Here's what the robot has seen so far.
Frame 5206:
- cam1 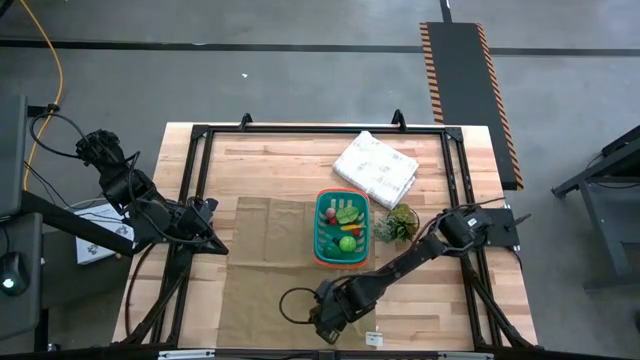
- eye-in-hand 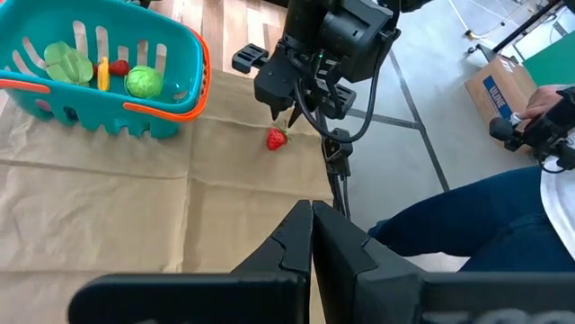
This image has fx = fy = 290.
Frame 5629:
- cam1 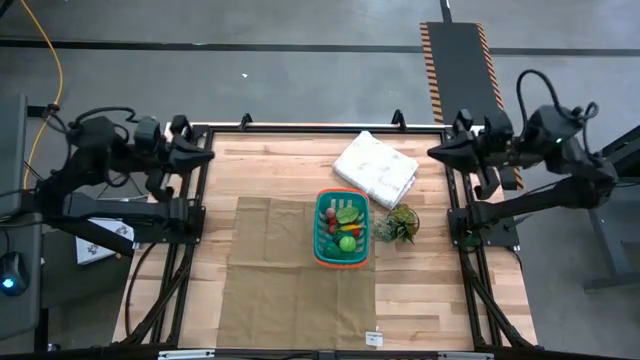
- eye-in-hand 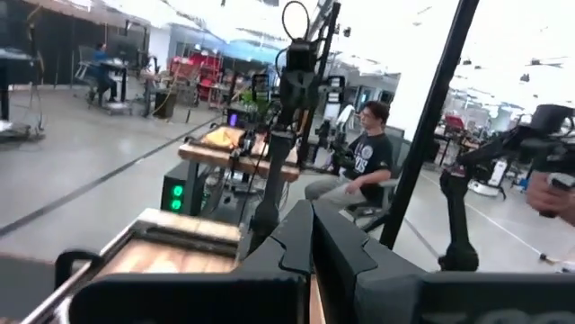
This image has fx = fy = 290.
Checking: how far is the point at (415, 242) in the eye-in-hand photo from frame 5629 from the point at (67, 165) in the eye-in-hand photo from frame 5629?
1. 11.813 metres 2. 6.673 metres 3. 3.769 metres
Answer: 3
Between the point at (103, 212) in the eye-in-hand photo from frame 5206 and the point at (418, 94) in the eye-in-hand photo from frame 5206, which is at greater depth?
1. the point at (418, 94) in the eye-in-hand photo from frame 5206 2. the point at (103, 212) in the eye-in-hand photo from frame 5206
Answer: 1
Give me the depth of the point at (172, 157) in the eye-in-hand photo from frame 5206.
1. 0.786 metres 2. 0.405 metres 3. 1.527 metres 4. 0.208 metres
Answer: 2
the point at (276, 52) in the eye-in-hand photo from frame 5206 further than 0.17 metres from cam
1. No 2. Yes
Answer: 2
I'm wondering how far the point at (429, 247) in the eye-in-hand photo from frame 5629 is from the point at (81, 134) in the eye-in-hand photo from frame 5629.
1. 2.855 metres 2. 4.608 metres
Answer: 2
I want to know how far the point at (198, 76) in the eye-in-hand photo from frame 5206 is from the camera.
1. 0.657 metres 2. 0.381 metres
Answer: 2
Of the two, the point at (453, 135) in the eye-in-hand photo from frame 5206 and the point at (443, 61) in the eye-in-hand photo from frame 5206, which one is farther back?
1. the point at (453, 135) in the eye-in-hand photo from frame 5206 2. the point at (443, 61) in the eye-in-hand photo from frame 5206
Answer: 2
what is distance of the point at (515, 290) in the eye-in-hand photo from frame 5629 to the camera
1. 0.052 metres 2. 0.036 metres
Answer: 2
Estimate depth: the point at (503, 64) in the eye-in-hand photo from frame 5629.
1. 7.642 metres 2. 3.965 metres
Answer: 2
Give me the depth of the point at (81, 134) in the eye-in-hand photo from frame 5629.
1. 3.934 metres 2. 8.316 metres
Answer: 1
